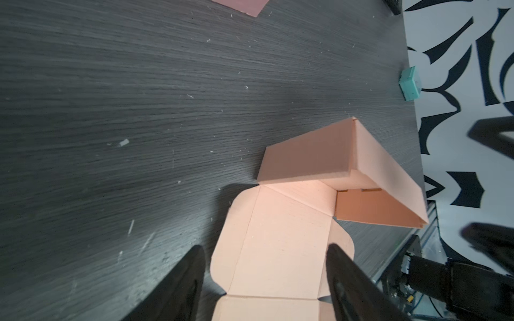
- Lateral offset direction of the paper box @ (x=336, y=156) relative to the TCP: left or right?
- right
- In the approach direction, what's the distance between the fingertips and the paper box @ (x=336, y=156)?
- ~0.047 m
